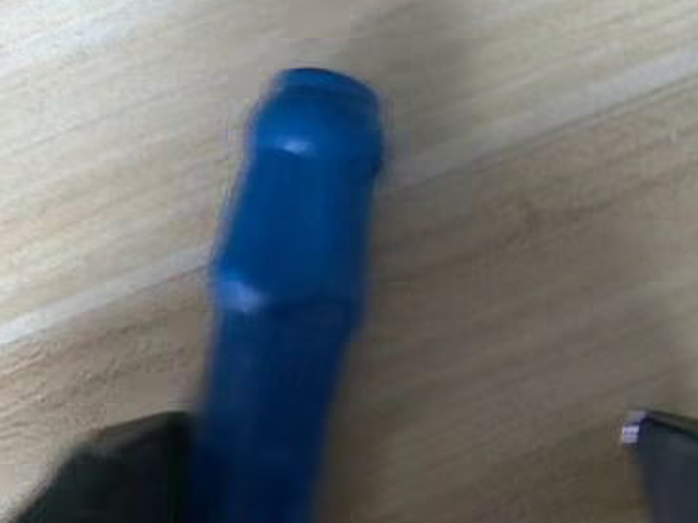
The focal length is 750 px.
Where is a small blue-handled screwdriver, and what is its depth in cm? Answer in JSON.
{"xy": [293, 253], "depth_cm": 9.2}
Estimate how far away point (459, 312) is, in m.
0.108
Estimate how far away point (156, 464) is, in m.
0.089
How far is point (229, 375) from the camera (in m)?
0.091
